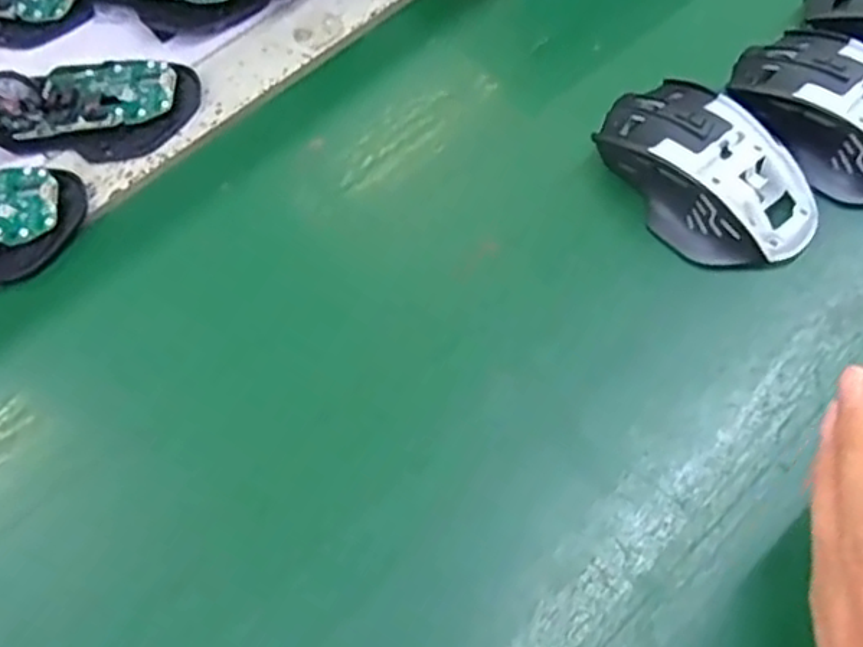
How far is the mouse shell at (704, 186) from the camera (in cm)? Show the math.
Edges: (624, 94), (791, 261)
Real span ≈ 11.4 cm
Span in pixels = √((791 - 624)² + (261 - 94)²) = 236 px
Focal length ≈ 810 px
Depth = focal length · real span / span in pixels = 810 · 11.4 / 236 = 39.1 cm
